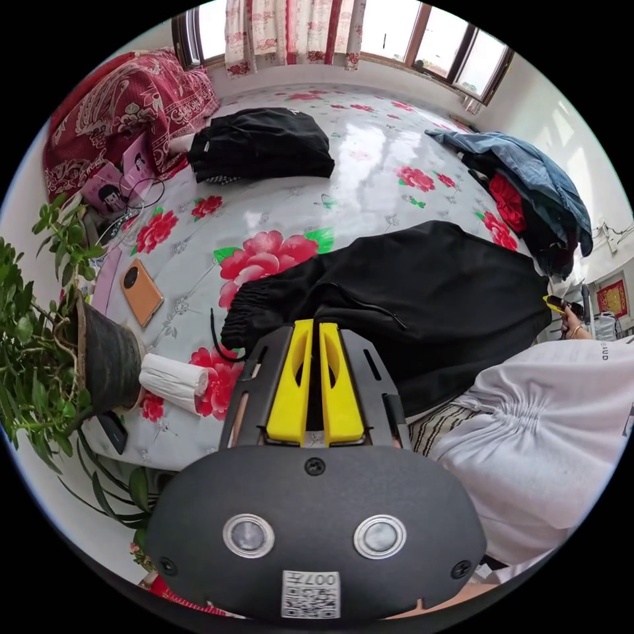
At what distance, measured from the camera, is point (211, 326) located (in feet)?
0.960

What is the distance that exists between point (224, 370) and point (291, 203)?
0.364 meters

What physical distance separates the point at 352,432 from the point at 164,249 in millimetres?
498

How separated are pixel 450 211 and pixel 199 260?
0.662 metres

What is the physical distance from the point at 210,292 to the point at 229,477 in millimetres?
333

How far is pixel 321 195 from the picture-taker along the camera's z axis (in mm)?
375

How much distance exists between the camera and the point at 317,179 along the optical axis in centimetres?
38.8

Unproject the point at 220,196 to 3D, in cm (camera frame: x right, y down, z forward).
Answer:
(-24.6, -31.1, 36.0)

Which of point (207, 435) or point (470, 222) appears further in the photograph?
point (470, 222)

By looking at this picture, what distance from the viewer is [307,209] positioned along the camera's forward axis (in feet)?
1.183

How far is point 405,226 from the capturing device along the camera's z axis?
0.371m

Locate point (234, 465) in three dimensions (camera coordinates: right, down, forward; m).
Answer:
(-0.027, 0.044, 0.043)

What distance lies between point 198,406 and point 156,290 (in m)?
0.245

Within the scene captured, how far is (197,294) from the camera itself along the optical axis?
302 mm

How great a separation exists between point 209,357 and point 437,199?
694mm

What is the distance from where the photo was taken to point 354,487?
0.040 meters

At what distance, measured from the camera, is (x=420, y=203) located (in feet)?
1.310

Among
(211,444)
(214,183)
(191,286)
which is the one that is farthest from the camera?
(214,183)

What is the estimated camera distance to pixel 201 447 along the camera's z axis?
0.238 meters

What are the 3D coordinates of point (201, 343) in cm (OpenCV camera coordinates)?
(-20.8, 3.7, 28.5)

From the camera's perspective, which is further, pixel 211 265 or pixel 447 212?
pixel 447 212

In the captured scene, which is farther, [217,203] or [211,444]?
[217,203]

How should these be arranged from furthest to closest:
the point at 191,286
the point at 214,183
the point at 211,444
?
the point at 214,183
the point at 191,286
the point at 211,444
